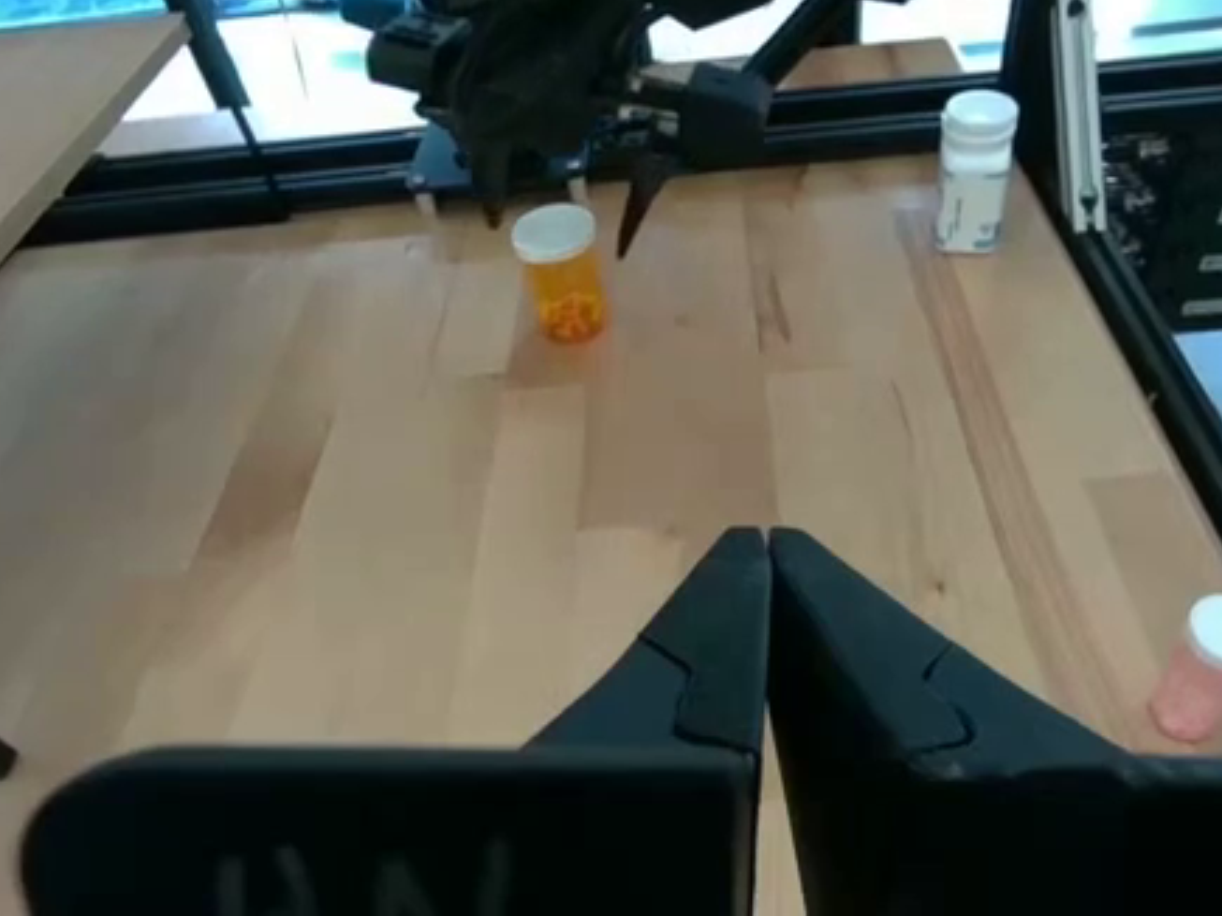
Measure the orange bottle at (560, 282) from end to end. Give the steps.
Physical size ≈ 7.5 cm
Edges: (550, 207), (568, 341)
Size in pixels = sqrt((568 - 550)^2 + (341 - 207)^2) = 135 px
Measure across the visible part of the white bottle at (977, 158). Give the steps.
Physical size ≈ 9.0 cm
Edges: (973, 250), (981, 90)
Size in pixels = sqrt((981 - 973)^2 + (250 - 90)^2) = 160 px
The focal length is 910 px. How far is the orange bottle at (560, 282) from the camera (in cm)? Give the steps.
Depth = focal length * physical size / size in pixels = 910 * 7.5 / 135 = 50.6 cm
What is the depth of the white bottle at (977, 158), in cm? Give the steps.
Depth = focal length * physical size / size in pixels = 910 * 9.0 / 160 = 51.2 cm
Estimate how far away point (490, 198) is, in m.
0.475
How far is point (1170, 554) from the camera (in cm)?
39.0
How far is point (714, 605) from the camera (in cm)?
8.1
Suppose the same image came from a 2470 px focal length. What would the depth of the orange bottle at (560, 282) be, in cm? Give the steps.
Depth = focal length * physical size / size in pixels = 2470 * 7.5 / 135 = 137.2 cm
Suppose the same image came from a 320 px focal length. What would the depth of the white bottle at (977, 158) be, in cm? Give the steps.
Depth = focal length * physical size / size in pixels = 320 * 9.0 / 160 = 18.0 cm
